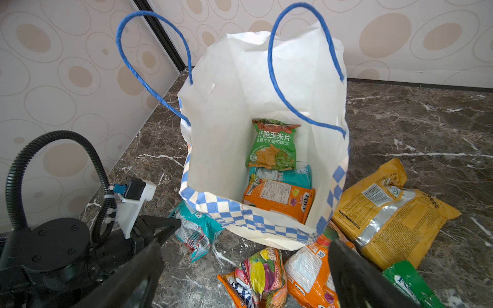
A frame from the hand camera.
which way does the teal packet near column 296, row 176 need to move to get to the yellow-orange packet near column 391, row 219? left or right? Return JSON. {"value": "right"}
Which way along the image's horizontal axis does the yellow-orange packet near column 391, row 219 need to go to meet the green snack packet near column 273, row 153? Reply with left or right. Return JSON. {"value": "left"}
The yellow-orange packet near column 391, row 219 doesn't move. Which direction in the frame, up or down, does the green snack packet near column 273, row 153 have to travel to reach it? Return JSON. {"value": "down"}
